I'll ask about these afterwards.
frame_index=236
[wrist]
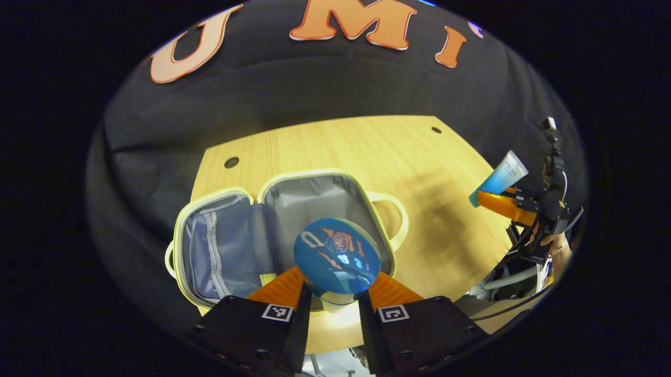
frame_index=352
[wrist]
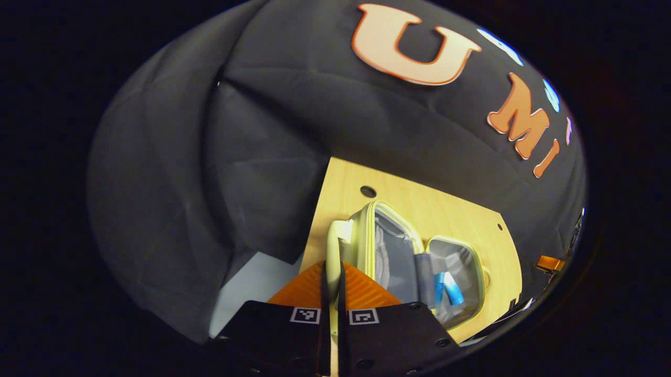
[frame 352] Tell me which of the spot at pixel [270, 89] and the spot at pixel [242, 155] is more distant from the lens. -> Of the spot at pixel [270, 89] and the spot at pixel [242, 155], the one with the larger depth is the spot at pixel [242, 155].
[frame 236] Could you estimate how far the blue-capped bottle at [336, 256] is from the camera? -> The camera sees the blue-capped bottle at [336, 256] at a depth of 8.2 cm.
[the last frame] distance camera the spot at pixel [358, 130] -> Seen from the camera, the spot at pixel [358, 130] lies at a depth of 48.4 cm.
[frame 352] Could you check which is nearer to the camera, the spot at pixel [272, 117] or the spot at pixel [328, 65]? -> Of the two, the spot at pixel [272, 117] and the spot at pixel [328, 65], the one nearest the camera is the spot at pixel [328, 65].
